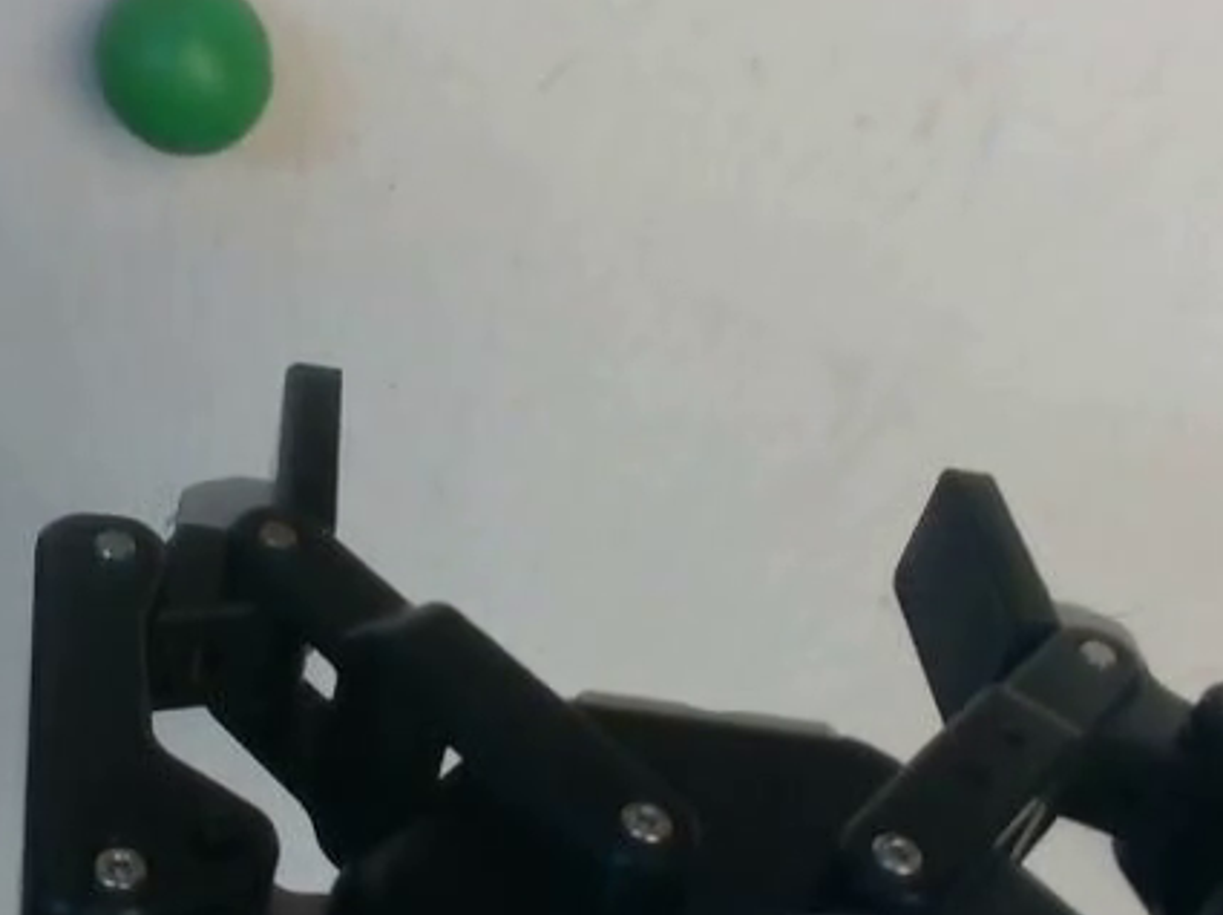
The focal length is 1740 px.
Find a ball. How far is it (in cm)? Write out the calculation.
Position in the image: (185, 58)
Endpoints: (93, 64), (271, 64)
Size in the image = 271 - 93 = 178 px
Real size ≈ 4.3 cm
Depth = focal length × real size / size in the image = 1740 × 4.3 / 178 = 42.0 cm
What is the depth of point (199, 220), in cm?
48.4
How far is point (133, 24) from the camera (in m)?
0.42
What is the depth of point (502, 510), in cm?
54.3
